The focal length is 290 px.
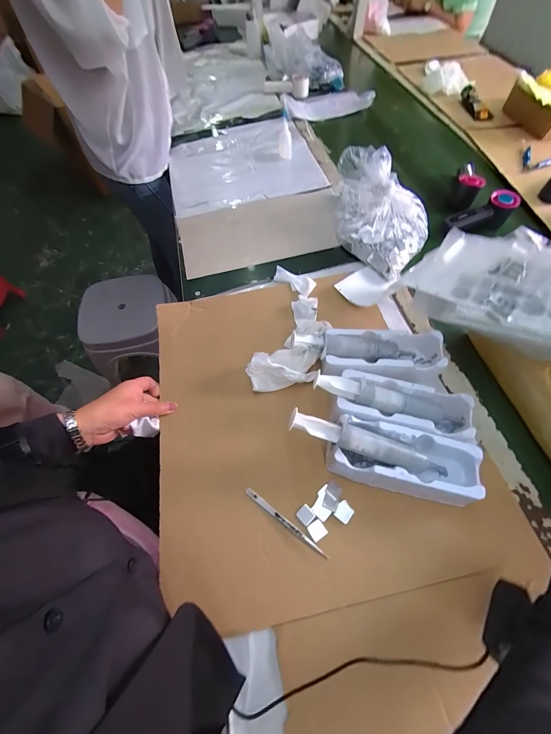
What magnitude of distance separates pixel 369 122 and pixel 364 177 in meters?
0.563

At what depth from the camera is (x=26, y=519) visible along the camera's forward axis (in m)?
0.201

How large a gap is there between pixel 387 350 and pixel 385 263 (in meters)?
0.217

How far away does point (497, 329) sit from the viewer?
1.316 ft

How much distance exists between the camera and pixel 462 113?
3.019 feet

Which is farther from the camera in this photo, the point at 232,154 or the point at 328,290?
the point at 232,154

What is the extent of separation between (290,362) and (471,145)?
870mm

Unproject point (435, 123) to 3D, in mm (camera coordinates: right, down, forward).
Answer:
(494, -753, 905)

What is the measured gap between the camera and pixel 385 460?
1.238ft

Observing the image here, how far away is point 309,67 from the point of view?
3.388 ft

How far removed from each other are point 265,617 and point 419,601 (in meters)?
0.179

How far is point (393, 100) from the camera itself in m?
0.985

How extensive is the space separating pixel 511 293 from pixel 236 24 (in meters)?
1.852

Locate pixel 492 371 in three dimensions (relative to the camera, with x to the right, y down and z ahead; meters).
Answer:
(0.373, 0.008, 0.504)

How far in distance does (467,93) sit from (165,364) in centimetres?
126.1

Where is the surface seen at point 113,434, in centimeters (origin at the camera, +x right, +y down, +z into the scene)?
(-24.3, 10.0, 43.8)

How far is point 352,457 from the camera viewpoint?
1.371 feet

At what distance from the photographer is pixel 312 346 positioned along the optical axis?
0.454m

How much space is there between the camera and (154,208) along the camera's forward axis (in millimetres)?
891

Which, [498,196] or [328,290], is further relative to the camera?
[498,196]

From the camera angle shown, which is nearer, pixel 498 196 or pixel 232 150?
pixel 498 196

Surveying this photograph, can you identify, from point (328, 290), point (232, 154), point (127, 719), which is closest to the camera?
point (127, 719)

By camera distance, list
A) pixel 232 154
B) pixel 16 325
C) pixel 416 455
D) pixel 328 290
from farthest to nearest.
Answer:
pixel 16 325, pixel 232 154, pixel 328 290, pixel 416 455
